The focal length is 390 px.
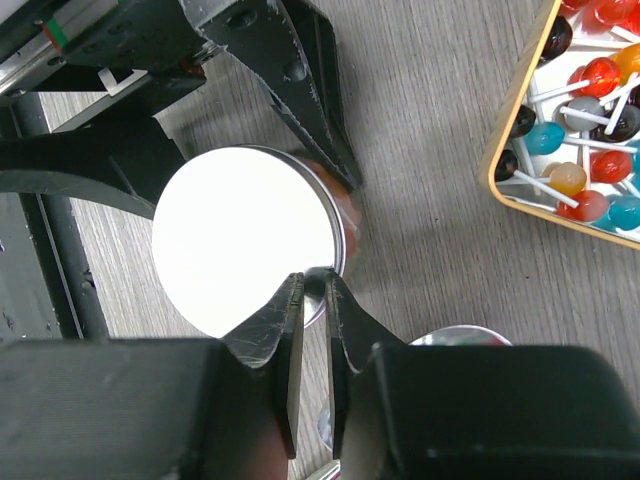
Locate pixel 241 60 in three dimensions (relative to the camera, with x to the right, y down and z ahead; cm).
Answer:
(-2.5, -5.5, 12.0)

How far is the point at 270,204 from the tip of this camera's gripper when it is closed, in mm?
36

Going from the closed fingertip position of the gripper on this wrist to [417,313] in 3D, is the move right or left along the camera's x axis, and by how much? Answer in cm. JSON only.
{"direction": "right", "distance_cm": 5.4}

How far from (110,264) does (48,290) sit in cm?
6.3

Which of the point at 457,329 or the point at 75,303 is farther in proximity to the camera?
the point at 75,303

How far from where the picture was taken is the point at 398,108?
19.3 centimetres

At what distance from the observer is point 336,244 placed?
0.147 m

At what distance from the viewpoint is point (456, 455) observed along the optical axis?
0.093 feet

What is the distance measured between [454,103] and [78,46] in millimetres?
153

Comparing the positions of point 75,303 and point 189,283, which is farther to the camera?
point 75,303

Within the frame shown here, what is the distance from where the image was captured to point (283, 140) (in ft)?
0.696

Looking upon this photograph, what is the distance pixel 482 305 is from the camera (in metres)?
0.198

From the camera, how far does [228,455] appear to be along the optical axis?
4.8 centimetres

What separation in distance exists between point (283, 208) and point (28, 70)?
0.293 ft

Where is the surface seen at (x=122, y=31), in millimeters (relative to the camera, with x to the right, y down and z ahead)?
(-54, -57, 106)

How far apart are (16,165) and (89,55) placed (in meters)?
0.051

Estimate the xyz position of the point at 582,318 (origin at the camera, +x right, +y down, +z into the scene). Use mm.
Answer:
(125, 38, 186)

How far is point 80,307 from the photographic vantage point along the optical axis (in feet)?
0.971

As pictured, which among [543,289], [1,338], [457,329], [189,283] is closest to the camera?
[457,329]

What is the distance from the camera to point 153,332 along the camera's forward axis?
258mm

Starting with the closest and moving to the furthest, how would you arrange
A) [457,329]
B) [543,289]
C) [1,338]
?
1. [457,329]
2. [543,289]
3. [1,338]

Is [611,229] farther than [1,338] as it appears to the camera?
No

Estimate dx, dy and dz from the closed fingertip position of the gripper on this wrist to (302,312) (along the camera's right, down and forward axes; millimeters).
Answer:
(-4, 6, -19)

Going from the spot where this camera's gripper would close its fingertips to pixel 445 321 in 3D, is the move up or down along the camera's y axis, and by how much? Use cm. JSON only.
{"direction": "down", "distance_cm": 2.5}

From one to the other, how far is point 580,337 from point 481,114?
118 mm

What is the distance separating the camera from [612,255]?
17.8 cm

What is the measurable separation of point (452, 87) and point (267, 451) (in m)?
0.175
